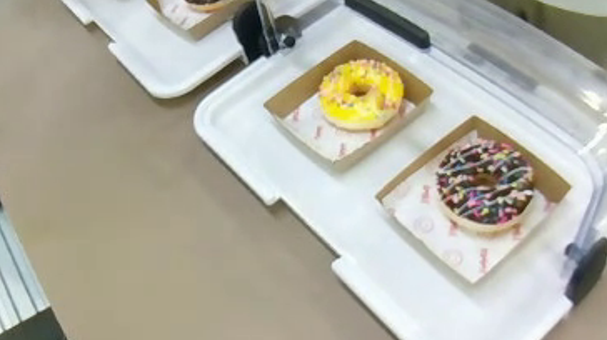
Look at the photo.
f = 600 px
If you swept your gaze across the photo from one side edge to the other, which edge, right or left, should you start from to reach the white tray at <487, 324> as early as possible?
Answer: Right.
In the camera's view, which way would the yellow donut at <362, 94> need to slide to line up with the chocolate donut at <484, 177>: left or right?
Answer: Right.
If tape were laid horizontally from the left edge of the picture, which would it reach only using more tape, the yellow donut at <362, 94> or the chocolate donut at <484, 177>?
Answer: The chocolate donut.
